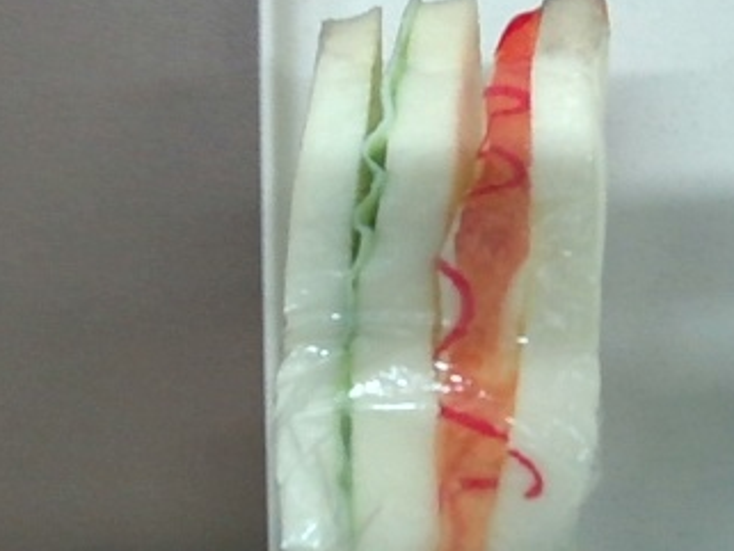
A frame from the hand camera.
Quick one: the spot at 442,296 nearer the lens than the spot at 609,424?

Yep.

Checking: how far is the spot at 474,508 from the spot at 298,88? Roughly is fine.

I'd say 15cm.

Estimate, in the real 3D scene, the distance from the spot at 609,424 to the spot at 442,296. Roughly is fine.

Best guess: 14cm.

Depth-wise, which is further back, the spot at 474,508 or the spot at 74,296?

Looks like the spot at 74,296.

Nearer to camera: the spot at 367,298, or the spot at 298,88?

That would be the spot at 367,298.

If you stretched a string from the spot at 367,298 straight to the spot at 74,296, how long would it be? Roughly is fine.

Looks like 16cm.

